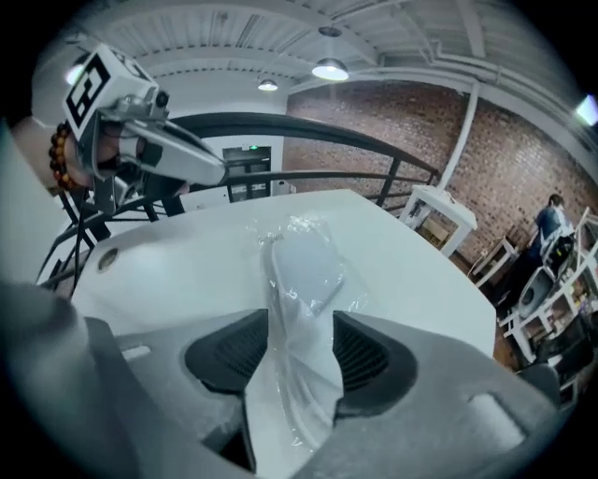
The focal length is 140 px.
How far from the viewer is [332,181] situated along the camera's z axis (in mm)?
3683

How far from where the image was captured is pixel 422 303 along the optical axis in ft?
0.589

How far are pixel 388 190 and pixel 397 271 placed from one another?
3.754 ft

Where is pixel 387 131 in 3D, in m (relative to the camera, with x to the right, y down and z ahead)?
(1.641, -2.047, 2.046)

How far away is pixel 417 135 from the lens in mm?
1645

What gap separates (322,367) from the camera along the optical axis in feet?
0.388

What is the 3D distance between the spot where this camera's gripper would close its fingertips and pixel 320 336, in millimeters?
76

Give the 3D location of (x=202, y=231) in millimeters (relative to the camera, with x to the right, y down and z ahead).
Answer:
(-191, -16, 244)

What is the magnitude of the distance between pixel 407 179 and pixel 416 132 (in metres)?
1.517

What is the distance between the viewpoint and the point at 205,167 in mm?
96

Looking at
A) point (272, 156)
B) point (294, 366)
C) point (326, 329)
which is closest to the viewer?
point (294, 366)

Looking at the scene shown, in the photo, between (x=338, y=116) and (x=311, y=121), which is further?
(x=338, y=116)

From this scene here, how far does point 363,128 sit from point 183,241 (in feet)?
11.728

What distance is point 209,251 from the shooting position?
0.700ft

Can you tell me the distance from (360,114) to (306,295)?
372.7cm

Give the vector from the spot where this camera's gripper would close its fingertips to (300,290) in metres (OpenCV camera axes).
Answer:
(0.007, 0.016, 0.081)

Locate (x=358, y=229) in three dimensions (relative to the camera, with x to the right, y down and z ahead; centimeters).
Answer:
(13.2, -2.3, 31.0)

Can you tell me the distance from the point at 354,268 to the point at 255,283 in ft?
0.516

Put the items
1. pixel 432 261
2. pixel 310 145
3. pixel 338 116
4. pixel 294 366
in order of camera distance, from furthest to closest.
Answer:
pixel 310 145 > pixel 338 116 > pixel 432 261 > pixel 294 366

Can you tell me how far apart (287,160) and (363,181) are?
143.77 inches

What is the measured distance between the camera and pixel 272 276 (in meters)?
0.198

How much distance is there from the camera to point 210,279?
0.177m

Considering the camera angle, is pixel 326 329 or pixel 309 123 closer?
pixel 326 329

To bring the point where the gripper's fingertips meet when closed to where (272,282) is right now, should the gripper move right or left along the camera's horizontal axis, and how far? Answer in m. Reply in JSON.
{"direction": "left", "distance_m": 0.032}

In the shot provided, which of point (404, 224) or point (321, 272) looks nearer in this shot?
point (321, 272)

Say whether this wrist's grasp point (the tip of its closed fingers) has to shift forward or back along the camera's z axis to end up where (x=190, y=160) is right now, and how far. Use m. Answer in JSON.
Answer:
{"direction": "back", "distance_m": 0.021}

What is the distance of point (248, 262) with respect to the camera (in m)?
0.209
